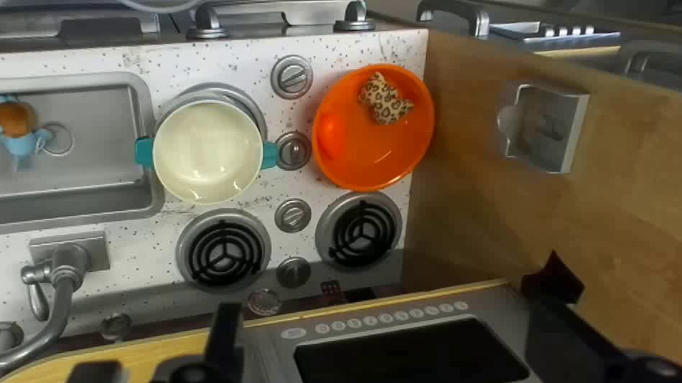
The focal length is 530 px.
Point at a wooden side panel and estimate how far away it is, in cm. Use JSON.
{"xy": [558, 229], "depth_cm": 51.3}
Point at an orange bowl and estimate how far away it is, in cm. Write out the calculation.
Pixel: (367, 155)
Endpoints: (373, 64), (373, 191)
Size in pixels = 191 - 64 = 127 px
Real size ~ 15.7 cm
Distance from the camera = focal length * real size / size in pixels = 530 * 15.7 / 127 = 65.5 cm
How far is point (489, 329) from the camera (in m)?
0.531
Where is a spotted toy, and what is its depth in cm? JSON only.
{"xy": [382, 98], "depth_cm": 66.5}
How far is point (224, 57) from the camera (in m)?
0.618
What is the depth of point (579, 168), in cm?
47.8
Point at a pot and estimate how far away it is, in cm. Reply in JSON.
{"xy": [208, 148], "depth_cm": 64.4}
